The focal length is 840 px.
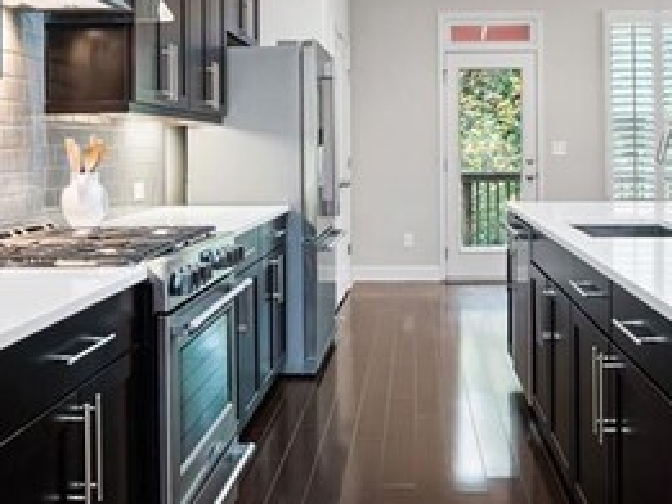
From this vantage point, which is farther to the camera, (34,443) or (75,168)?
(75,168)

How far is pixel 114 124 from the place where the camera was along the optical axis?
371 cm

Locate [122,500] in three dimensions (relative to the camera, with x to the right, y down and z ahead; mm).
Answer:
(-494, 569, 2098)

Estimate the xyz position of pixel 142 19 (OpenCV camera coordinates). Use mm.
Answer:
(-656, -798, 2838)

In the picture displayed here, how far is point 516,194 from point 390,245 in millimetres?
1244

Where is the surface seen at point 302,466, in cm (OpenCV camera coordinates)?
(-12, 78, 327)

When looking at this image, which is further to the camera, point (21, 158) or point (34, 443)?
point (21, 158)

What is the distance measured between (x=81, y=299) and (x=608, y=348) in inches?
48.7

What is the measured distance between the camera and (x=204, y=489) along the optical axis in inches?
102

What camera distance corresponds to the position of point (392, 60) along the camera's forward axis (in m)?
7.45

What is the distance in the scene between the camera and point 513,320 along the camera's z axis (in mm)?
4084

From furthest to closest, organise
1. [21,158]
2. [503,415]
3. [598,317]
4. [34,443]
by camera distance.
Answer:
[503,415]
[21,158]
[598,317]
[34,443]

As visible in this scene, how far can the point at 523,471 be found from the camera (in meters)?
3.14

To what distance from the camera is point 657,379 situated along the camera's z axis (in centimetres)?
168

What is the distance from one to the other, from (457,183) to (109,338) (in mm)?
5838

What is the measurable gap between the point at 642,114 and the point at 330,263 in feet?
13.0

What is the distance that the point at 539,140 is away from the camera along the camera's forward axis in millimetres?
7470

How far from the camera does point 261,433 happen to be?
3.65 meters

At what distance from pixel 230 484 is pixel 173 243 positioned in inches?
32.0

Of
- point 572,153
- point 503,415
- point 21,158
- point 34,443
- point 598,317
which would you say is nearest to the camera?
point 34,443

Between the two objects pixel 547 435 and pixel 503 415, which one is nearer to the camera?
pixel 547 435

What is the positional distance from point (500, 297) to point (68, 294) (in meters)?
5.32

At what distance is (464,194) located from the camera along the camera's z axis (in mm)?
7573
